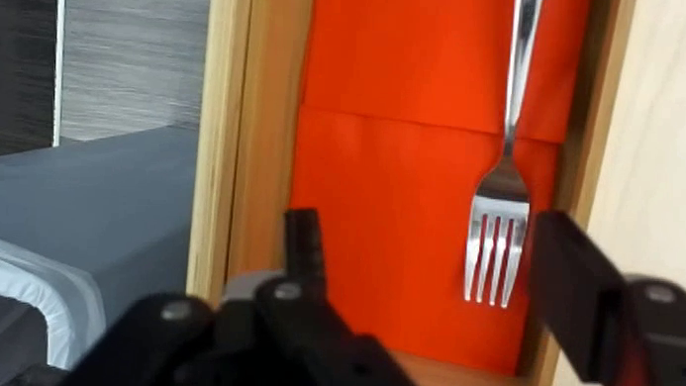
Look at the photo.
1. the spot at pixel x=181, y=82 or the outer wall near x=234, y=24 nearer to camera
the outer wall near x=234, y=24
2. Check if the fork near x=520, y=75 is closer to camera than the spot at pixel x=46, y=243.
yes
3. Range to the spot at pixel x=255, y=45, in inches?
12.7 inches
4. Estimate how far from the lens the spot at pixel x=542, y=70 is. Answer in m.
0.338 meters
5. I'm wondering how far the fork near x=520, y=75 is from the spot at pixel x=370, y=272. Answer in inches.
4.9 inches
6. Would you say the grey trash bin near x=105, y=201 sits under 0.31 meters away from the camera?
no
